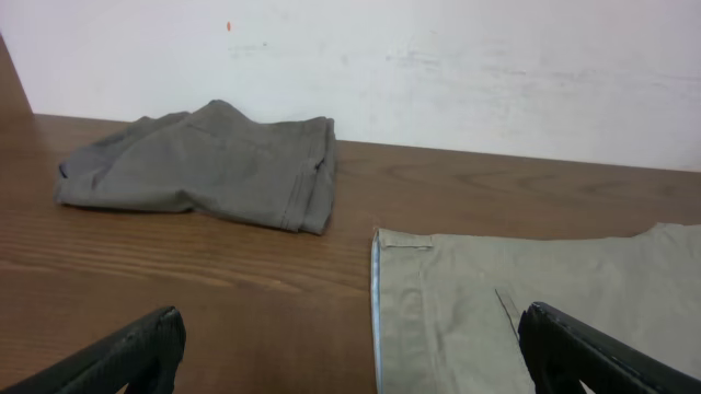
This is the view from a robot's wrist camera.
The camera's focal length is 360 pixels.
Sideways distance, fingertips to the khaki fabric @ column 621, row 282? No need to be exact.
That's 275 mm right.

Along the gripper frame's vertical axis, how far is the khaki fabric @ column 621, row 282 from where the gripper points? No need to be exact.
Shift 165 mm down.

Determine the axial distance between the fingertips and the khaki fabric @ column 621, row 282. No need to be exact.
The khaki fabric @ column 621, row 282: 216 mm.

